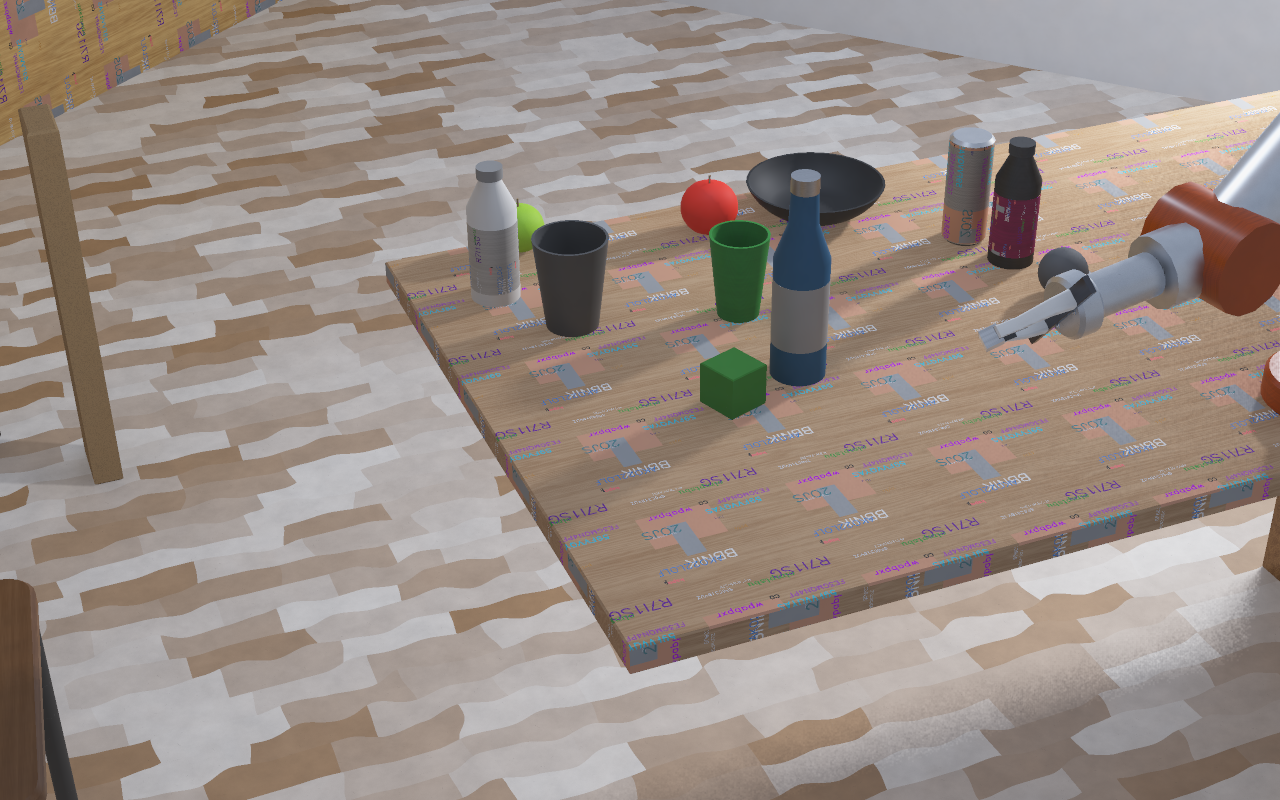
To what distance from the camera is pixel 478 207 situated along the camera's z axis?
82.60 inches

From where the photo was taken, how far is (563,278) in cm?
204.9

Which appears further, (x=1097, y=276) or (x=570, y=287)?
(x=570, y=287)

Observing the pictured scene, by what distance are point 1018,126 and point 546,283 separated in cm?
289.6

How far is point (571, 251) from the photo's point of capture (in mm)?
2114

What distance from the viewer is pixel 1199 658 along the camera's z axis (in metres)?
3.00

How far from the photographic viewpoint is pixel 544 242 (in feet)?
6.87

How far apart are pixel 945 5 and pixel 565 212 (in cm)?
136.9

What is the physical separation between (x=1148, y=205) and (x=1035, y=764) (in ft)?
2.93

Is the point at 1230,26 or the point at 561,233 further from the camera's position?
the point at 1230,26

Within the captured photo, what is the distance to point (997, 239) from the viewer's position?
7.258ft

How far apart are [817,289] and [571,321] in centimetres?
29.2

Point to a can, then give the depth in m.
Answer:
(968, 186), 2.227 m

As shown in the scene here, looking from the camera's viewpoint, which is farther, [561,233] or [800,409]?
[561,233]

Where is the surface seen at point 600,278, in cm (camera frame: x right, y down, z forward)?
(-4.3, -13.2, 207.2)

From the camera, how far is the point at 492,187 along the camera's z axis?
6.866 feet

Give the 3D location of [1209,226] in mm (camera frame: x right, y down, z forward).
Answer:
(506, -154, 1688)

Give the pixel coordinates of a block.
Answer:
(733,383)

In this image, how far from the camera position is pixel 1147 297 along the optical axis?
1.69 metres
